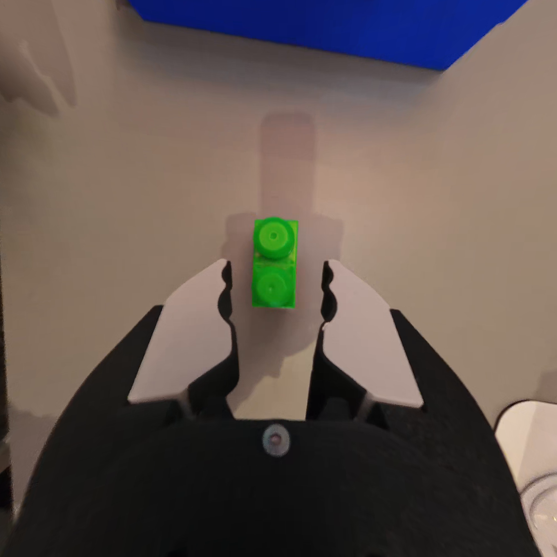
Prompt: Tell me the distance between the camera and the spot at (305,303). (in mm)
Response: Depth: 233 millimetres.

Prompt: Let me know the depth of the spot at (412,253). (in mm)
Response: Maybe 222 millimetres.

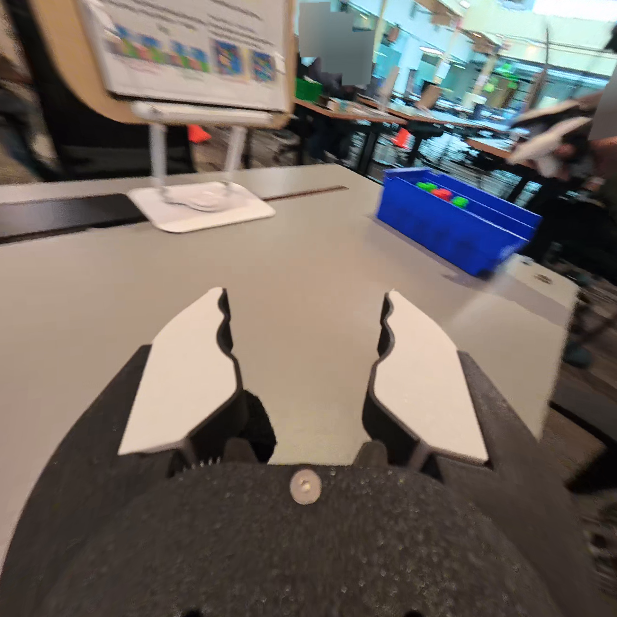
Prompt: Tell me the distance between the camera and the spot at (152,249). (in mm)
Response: Depth: 379 millimetres.

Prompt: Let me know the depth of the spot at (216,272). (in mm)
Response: Maybe 371 millimetres.

